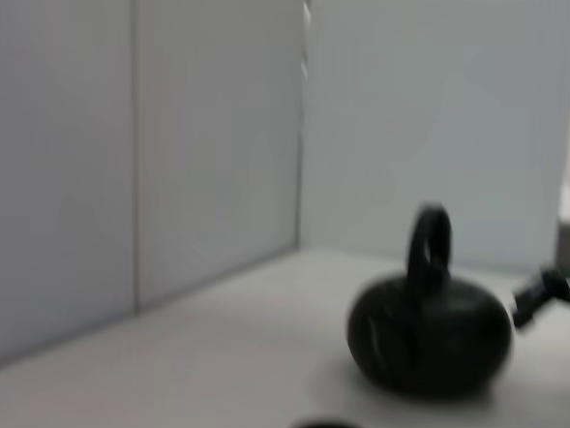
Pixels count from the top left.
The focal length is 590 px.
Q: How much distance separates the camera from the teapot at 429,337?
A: about 0.44 meters
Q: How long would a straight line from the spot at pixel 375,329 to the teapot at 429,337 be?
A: about 0.04 meters
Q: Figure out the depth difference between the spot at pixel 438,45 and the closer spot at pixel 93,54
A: about 0.30 meters
